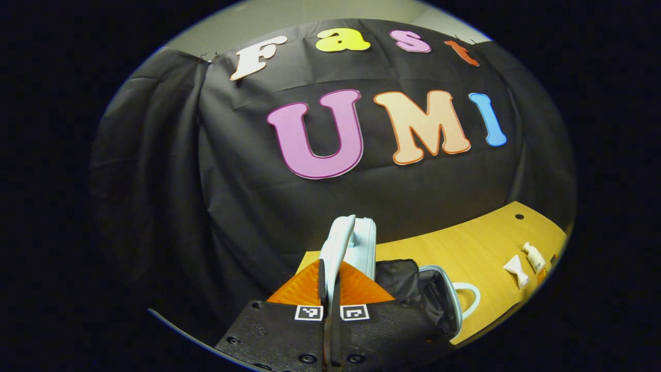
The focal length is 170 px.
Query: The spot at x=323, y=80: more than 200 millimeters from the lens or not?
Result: yes
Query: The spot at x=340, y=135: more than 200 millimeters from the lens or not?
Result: yes
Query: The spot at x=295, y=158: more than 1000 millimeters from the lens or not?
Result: no
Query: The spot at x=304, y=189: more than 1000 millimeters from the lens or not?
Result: no
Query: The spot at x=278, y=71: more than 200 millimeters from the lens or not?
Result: yes
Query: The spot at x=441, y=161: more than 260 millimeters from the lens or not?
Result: yes
